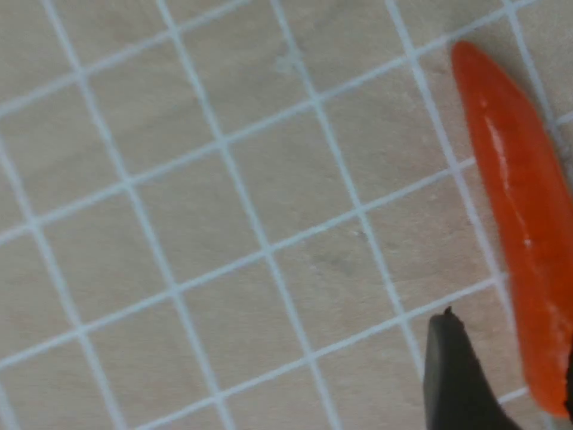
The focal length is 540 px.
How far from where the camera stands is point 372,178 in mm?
213

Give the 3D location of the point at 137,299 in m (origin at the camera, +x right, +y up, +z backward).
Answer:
(-0.059, -0.034, -0.218)

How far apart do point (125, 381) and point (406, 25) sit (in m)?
0.18

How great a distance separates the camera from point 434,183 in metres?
0.21

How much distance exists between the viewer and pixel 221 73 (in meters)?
0.21

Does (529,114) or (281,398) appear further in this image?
(281,398)

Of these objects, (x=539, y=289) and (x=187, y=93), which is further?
(x=187, y=93)

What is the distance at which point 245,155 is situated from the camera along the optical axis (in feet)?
0.70

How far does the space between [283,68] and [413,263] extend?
9.3cm

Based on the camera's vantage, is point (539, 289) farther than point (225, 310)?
No

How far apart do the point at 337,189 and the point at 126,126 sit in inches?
3.41

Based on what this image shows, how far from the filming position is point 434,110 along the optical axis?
0.21m

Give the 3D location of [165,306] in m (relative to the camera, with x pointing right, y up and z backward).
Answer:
(-0.048, -0.036, -0.218)

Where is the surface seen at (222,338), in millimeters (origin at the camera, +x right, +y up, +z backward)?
(-25, -50, -218)

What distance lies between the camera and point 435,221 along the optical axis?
213 mm

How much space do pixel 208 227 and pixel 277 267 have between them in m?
0.03

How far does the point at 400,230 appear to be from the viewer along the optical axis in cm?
21.4

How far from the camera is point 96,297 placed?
0.22 meters

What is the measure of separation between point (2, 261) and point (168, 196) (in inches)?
2.76

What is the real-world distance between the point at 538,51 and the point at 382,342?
0.425ft

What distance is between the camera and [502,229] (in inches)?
7.75
